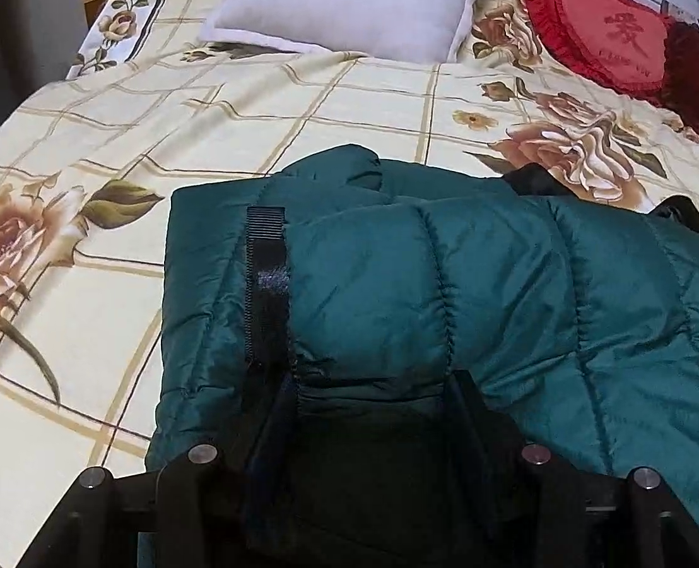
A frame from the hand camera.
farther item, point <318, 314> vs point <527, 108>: point <527, 108>
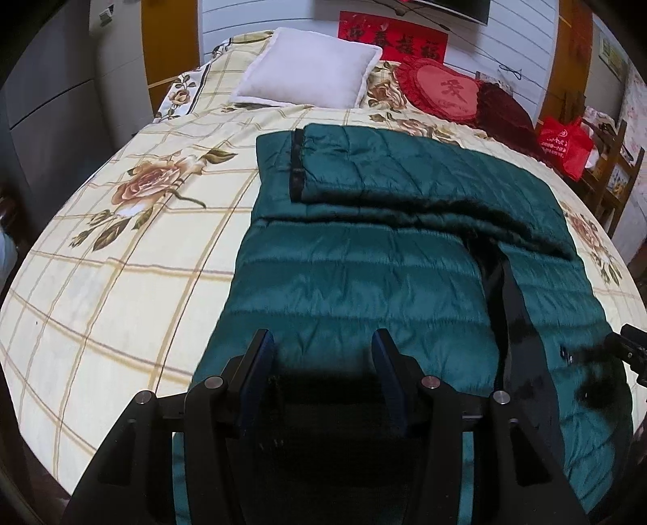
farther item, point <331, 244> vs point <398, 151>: point <398, 151>
